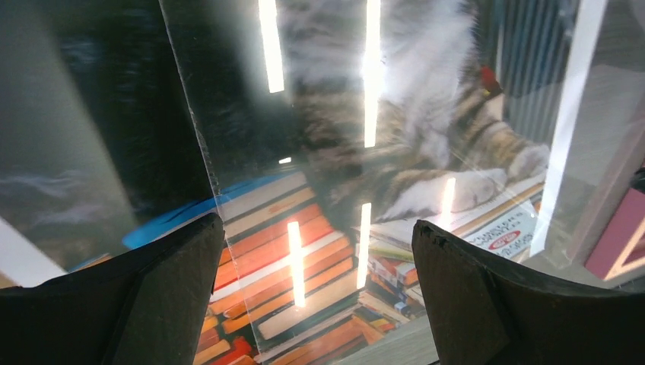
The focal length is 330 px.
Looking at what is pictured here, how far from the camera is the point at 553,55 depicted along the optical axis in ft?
0.56

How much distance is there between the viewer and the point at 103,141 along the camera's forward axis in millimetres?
118

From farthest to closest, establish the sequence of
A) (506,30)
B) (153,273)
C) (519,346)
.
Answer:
(506,30) → (153,273) → (519,346)

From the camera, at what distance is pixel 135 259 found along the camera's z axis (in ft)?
0.30

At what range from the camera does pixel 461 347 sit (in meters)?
0.09

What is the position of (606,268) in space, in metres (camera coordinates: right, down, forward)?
(0.296, 0.088, 0.339)

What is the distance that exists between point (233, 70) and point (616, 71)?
0.22m

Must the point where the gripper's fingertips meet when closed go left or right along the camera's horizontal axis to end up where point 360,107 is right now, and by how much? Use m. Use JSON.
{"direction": "right", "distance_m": 0.020}

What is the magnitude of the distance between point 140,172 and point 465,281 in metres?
0.12

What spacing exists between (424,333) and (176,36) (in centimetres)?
28.6

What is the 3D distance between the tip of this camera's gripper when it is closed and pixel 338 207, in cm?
2.6

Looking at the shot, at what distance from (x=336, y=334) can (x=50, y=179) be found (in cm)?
19.4

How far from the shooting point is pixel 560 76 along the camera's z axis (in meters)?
0.18

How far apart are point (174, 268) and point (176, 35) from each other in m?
0.08

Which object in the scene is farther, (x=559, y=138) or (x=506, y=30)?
(x=559, y=138)

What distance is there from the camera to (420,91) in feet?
0.50

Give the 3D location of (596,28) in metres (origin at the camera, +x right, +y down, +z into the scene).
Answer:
(0.144, -0.081, 0.171)

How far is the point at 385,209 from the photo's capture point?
0.18 metres

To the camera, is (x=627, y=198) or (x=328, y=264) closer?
(x=328, y=264)

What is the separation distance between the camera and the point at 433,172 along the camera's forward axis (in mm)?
183

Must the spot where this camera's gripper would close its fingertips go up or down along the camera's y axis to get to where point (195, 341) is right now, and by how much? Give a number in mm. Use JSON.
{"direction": "down", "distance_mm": 39}

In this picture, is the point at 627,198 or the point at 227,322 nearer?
the point at 227,322

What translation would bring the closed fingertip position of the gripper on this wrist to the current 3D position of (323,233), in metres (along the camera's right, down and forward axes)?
(0.004, 0.009, 0.029)

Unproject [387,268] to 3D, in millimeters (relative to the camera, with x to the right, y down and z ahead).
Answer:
(42, 56, 214)

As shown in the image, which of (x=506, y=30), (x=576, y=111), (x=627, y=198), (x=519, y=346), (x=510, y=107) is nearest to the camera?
(x=519, y=346)

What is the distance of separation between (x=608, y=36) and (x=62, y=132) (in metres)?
0.26

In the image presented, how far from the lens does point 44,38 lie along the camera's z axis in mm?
98
